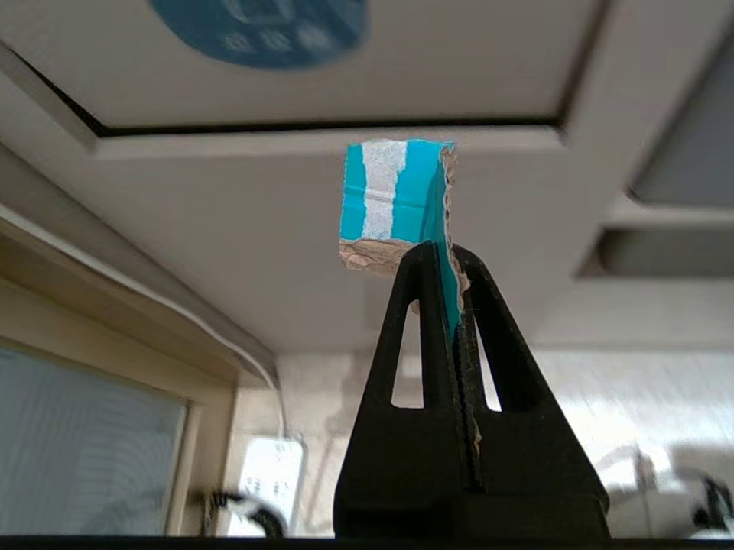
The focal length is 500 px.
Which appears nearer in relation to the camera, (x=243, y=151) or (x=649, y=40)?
(x=649, y=40)

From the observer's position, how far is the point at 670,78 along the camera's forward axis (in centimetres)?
22.4

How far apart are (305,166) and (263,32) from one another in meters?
0.093

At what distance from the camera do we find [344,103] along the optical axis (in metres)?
0.279

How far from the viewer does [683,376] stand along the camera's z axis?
29.13 inches

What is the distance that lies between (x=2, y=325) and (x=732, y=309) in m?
0.917

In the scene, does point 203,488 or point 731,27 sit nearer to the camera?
point 731,27

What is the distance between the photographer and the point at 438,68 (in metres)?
0.240

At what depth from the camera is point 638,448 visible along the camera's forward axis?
71.1 centimetres

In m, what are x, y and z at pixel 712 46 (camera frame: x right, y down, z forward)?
(0.150, -0.099, 0.206)

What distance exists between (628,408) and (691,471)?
118 mm

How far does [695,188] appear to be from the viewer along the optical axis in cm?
34.3

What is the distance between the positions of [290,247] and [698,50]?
323 millimetres

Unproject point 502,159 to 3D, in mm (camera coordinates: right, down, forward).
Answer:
(80, -68, 289)

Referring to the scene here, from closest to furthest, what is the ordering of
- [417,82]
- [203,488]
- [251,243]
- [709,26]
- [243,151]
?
[709,26], [417,82], [243,151], [251,243], [203,488]

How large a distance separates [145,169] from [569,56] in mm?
269

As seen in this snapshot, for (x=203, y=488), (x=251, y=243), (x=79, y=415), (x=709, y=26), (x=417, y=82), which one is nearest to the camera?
(x=709, y=26)

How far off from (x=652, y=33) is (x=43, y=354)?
21.10 inches

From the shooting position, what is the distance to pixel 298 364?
844mm

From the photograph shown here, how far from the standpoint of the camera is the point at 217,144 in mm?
319

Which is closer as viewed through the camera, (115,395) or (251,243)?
(251,243)

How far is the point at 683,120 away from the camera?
28.3 cm

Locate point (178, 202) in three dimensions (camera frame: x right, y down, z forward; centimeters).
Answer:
(-14.0, -5.4, 38.0)
